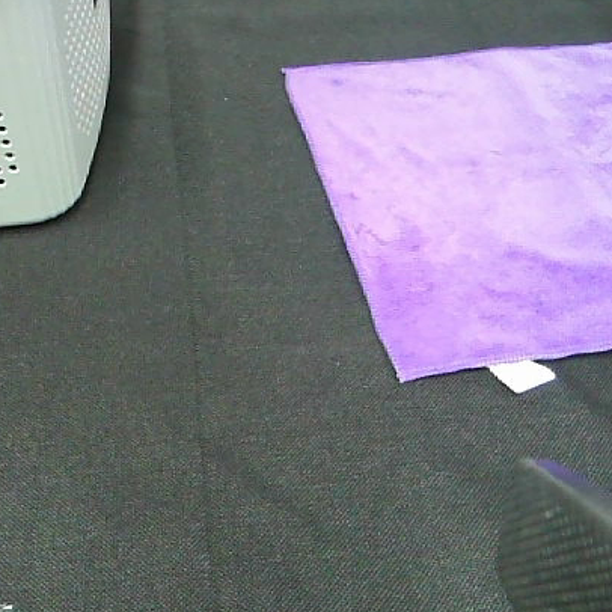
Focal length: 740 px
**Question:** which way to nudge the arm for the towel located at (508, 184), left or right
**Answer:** Right.

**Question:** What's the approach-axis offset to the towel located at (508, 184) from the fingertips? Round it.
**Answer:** 34 centimetres.

